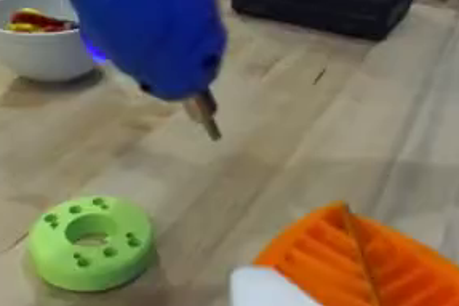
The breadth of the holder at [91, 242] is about 9 centimeters.
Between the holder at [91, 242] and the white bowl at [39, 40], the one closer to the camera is the holder.
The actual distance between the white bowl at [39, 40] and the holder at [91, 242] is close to 26 centimeters.
